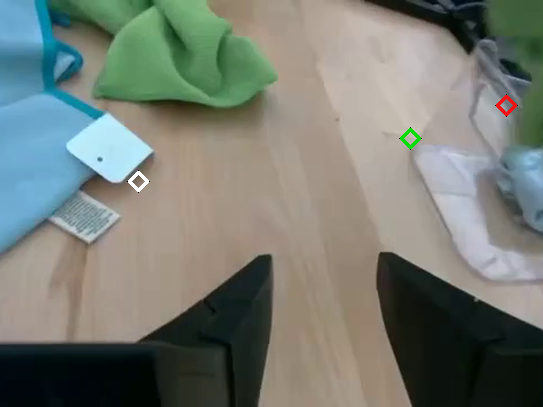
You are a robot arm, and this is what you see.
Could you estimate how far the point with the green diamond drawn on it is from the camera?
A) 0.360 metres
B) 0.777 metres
A) 0.360 metres
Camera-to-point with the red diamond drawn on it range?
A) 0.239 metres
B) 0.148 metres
A) 0.239 metres
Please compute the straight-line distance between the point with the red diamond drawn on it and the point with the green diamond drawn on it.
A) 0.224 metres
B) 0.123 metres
B) 0.123 metres
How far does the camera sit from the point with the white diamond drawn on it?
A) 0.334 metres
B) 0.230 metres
B) 0.230 metres
